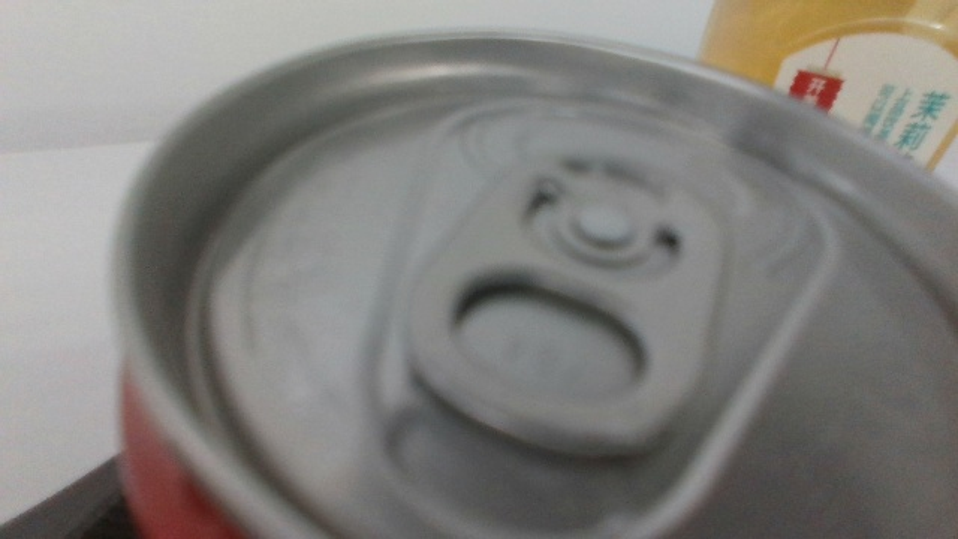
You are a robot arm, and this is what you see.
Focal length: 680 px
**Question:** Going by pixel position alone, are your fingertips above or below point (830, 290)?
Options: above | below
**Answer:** below

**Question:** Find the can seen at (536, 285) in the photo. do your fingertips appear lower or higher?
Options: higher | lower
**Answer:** lower

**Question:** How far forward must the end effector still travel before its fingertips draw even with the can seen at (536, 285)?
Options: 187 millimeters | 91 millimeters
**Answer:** 91 millimeters

